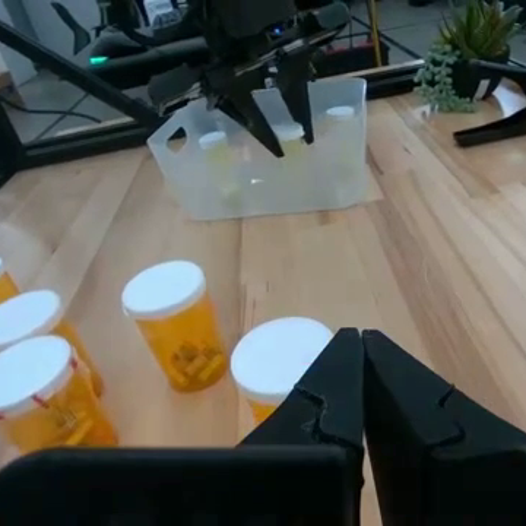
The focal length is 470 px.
Quick one: depth of the white cap located at (275,352)?
19.9 cm

how far sideways is the white cap located at (275,352) from the tool tip
2.9 cm to the left

vertical gripper-frame offset to the white cap located at (275,352)?
4.9 cm down

